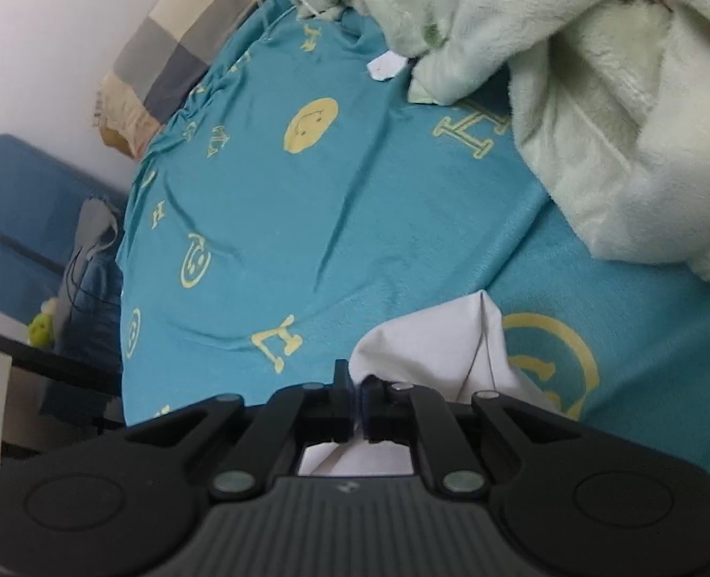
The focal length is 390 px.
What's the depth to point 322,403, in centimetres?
10.1 centimetres
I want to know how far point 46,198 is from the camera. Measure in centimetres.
103.8 centimetres
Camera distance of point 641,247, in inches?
5.1 inches
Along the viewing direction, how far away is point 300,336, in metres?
0.260 metres
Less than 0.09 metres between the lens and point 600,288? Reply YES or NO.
NO
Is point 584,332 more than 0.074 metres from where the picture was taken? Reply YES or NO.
YES
